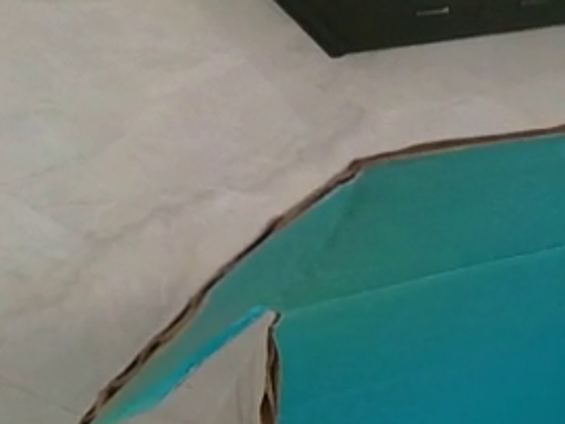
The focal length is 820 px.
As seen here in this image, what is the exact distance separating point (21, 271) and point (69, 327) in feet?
0.089

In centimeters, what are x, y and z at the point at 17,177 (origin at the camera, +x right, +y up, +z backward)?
(-9.5, 1.2, -29.0)

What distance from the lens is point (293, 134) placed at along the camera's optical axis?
1.143 ft

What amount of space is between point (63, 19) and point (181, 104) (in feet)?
0.258

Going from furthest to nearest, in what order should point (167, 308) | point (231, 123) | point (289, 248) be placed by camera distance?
point (231, 123), point (167, 308), point (289, 248)

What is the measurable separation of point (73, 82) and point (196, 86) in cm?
5.3

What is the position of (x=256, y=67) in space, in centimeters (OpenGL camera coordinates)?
(-1.2, 6.8, -38.1)

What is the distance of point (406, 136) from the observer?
0.367m

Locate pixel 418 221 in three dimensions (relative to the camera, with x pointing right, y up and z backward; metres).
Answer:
(0.015, -0.001, -0.092)

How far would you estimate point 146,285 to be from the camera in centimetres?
26.6

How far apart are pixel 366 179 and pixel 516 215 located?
1.10 inches

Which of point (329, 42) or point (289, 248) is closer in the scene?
point (289, 248)

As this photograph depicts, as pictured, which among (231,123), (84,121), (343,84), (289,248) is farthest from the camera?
(343,84)

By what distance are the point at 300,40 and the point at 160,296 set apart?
0.192 m

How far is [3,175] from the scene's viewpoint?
11.36 inches

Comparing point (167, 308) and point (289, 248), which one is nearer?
point (289, 248)

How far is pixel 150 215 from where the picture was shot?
0.291m

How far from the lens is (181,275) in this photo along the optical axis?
274 mm

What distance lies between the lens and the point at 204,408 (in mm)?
237

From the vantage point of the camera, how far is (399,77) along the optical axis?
40.5cm

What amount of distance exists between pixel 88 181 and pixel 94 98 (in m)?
0.053

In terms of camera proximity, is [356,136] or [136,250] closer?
[136,250]

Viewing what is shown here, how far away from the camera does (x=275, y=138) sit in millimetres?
344
